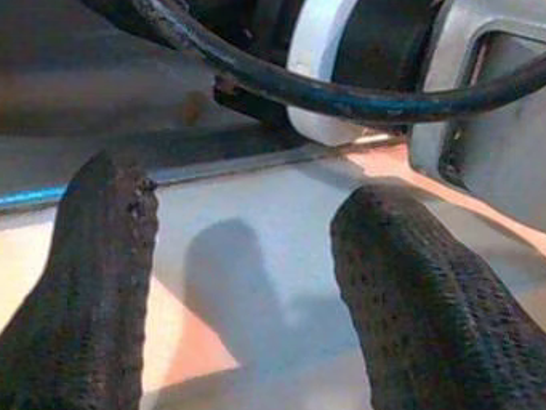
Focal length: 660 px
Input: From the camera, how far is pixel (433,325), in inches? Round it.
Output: 3 inches
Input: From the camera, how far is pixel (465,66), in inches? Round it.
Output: 6 inches
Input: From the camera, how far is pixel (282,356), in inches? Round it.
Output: 6 inches
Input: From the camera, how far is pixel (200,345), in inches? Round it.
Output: 6 inches
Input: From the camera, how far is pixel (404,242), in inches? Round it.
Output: 3 inches
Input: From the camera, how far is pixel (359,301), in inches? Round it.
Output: 4 inches
